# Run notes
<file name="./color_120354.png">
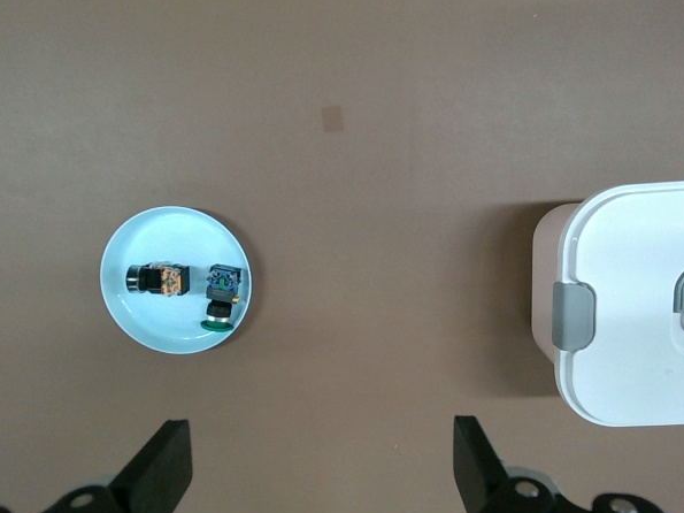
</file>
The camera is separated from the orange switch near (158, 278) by 0.532 m.
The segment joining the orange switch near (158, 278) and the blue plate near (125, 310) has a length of 0.075 m.
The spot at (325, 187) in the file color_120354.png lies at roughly 0.545 m from the camera.
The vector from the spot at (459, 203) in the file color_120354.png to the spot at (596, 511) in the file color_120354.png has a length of 0.475 m.
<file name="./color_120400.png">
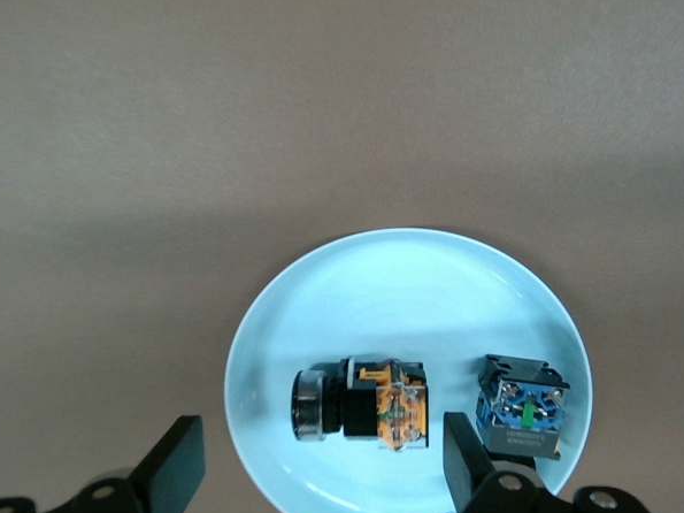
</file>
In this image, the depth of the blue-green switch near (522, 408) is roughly 0.205 m.
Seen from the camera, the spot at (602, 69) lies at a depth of 0.199 m.
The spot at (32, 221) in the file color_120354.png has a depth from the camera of 0.557 m.
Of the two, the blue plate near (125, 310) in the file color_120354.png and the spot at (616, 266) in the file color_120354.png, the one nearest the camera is the spot at (616, 266) in the file color_120354.png.
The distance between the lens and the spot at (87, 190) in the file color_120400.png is 0.235 m.
